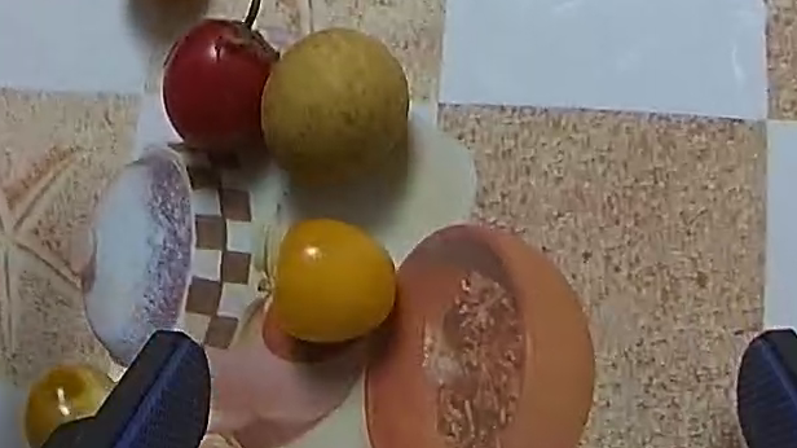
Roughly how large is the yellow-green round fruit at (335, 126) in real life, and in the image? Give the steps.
Physical span ≈ 2.5 cm
Edges: (335, 29), (335, 179)
Span in pixels = 179 − 29 = 150 px
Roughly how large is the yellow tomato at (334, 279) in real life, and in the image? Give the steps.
Physical span ≈ 2.1 cm
Edges: (329, 343), (340, 222)
Span in pixels = √((340 − 329)² + (343 − 222)²) = 121 px
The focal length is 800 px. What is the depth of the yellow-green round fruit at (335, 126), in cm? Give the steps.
Depth = focal length × physical span / span in pixels = 800 × 2.5 / 150 = 13.3 cm
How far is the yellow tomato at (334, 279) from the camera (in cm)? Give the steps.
Depth = focal length × physical span / span in pixels = 800 × 2.1 / 121 = 13.9 cm
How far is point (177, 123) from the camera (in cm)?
14.1
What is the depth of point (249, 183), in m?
0.151
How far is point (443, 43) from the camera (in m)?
0.154
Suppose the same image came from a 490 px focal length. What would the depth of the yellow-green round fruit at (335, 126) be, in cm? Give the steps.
Depth = focal length × physical span / span in pixels = 490 × 2.5 / 150 = 8.2 cm
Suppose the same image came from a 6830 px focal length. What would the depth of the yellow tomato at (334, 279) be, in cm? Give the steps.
Depth = focal length × physical span / span in pixels = 6830 × 2.1 / 121 = 118.5 cm
